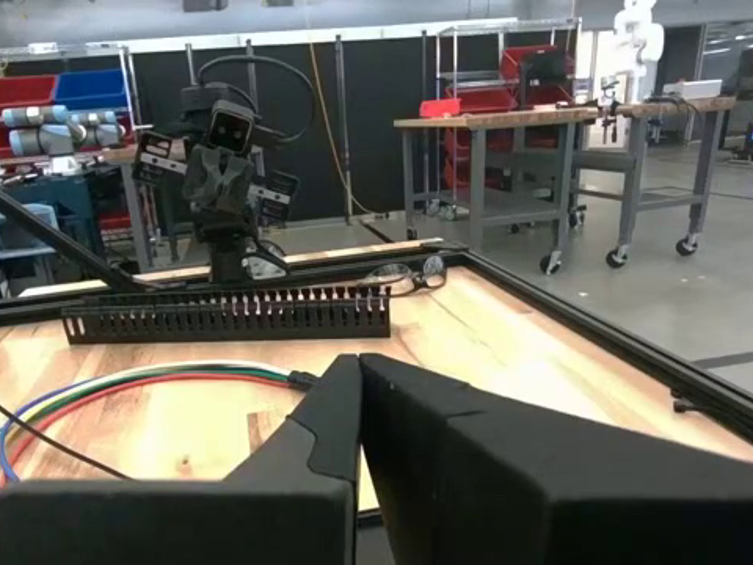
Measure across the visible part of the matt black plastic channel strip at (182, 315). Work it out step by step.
True size ≈ 40.5 cm
Edge pixels: (63, 318), (388, 311)
Size in the image = √((388 − 63)² + (318 − 311)²) = 325 px
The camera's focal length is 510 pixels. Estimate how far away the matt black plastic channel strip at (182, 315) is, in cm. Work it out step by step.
Depth = focal length × true size / size in the image = 510 × 40.5 / 325 = 63.6 cm
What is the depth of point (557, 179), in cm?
329.2
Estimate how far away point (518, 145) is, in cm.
372.0
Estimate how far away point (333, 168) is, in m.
4.84
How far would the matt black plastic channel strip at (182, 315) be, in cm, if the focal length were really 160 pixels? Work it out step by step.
Depth = focal length × true size / size in the image = 160 × 40.5 / 325 = 19.9 cm
